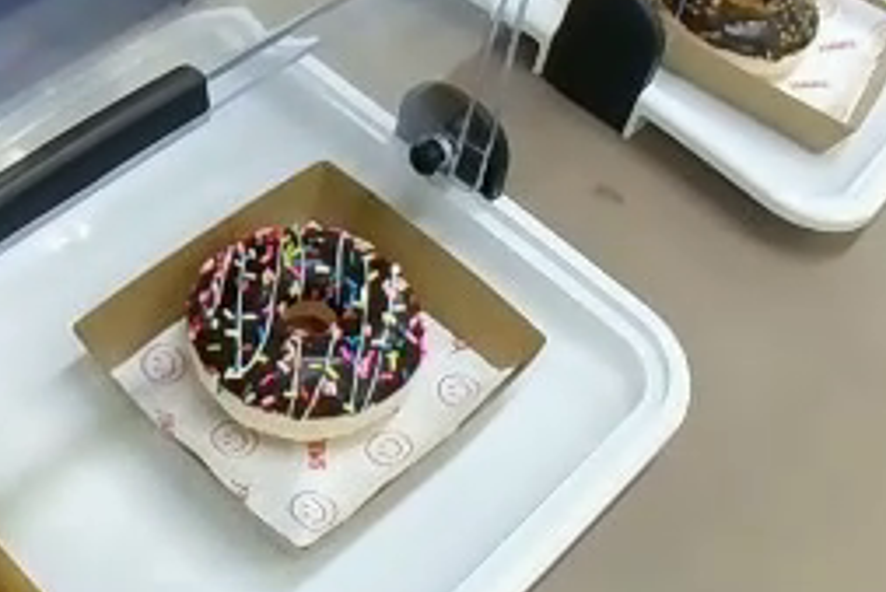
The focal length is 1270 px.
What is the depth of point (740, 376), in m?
0.553
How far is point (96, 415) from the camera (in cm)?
49.6
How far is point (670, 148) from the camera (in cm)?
62.6
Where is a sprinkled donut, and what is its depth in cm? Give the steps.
Location: (302, 320)
Edge pixels: (190, 332), (421, 332)
Size in the image = 421 - 190 = 231 px
Actual size ~ 8.9 cm
Distance = focal length * actual size / size in the image = 1270 * 8.9 / 231 = 48.9 cm
